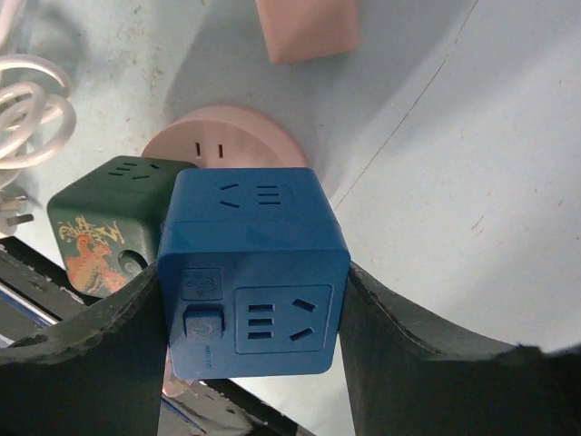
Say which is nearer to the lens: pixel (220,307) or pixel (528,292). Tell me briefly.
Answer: Pixel (220,307) is nearer.
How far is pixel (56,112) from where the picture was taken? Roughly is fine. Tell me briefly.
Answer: Estimated at 23 cm.
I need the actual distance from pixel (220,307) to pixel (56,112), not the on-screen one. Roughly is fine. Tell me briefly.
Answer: That's roughly 19 cm.
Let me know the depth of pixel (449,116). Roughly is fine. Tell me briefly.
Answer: It's 20 cm away.
